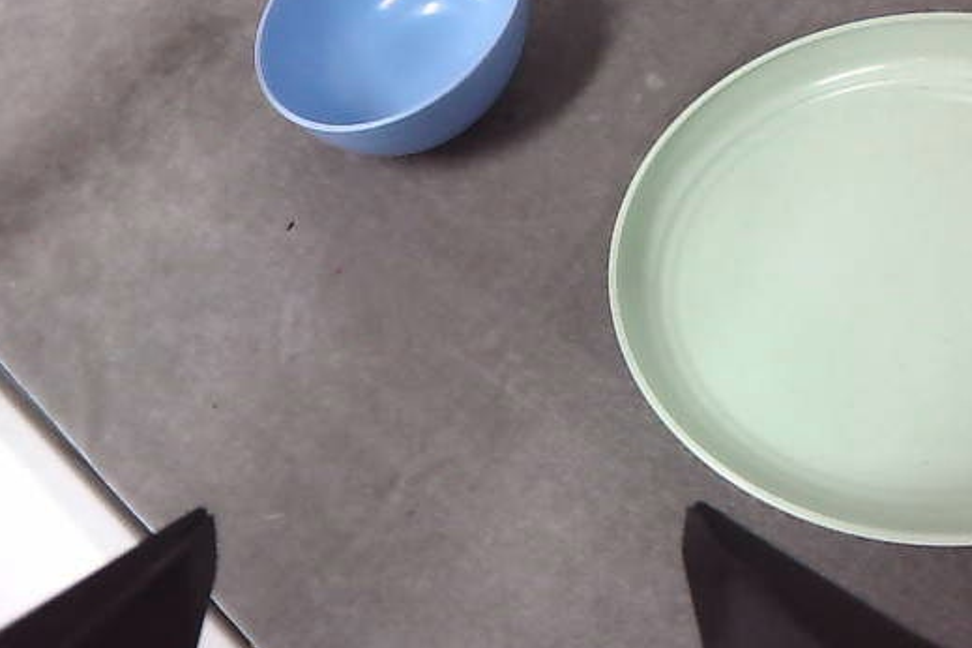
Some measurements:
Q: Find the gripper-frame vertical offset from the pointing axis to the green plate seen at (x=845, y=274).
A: down by 2.3 cm
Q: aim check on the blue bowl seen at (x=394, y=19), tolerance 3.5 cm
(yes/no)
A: no
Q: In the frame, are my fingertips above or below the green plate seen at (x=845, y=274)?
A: below
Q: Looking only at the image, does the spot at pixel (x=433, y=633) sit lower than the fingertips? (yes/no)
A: yes
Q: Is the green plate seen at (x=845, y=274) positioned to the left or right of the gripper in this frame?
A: right
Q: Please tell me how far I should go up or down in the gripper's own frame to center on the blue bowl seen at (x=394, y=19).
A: up by 6.4 cm
